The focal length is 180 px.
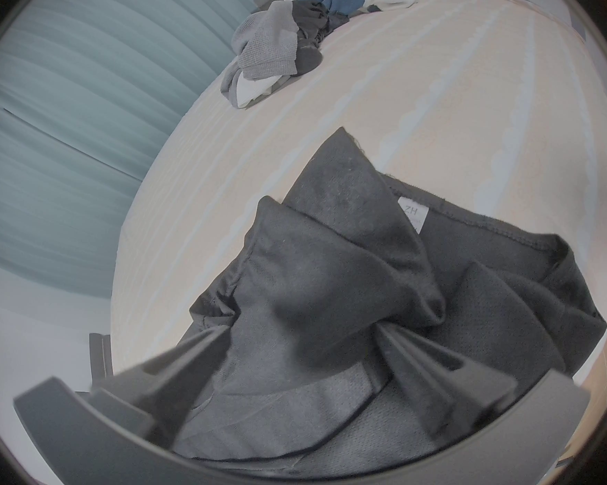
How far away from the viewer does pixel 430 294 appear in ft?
0.265

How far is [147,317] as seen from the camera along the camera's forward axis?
26.4cm

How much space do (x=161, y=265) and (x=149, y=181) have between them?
655 mm

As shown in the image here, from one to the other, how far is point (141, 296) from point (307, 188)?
44.6 centimetres

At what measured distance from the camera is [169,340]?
0.202m

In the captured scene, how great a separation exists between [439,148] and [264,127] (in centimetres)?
21.1

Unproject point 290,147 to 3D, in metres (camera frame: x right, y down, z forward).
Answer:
(-0.013, -0.100, 0.175)

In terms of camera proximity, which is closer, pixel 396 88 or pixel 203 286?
pixel 396 88

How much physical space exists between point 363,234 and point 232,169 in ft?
0.656

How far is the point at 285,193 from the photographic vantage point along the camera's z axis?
0.520 ft

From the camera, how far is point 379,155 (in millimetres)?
123

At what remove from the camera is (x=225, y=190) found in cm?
21.4

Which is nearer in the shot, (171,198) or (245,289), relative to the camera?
(245,289)

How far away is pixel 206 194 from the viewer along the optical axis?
0.243 meters

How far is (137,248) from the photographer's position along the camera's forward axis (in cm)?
42.4

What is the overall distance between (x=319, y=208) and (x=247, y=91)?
273 millimetres

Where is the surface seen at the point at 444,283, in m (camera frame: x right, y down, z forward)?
(0.075, 0.022, 0.080)

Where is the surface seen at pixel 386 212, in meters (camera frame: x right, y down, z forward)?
(0.049, -0.017, 0.099)

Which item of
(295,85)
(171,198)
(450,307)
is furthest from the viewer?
(171,198)

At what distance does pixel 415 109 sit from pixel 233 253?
216mm

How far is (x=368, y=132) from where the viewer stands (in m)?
0.133

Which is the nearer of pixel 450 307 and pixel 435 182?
pixel 450 307

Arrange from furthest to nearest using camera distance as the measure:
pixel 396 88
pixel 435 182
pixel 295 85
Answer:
pixel 295 85, pixel 396 88, pixel 435 182
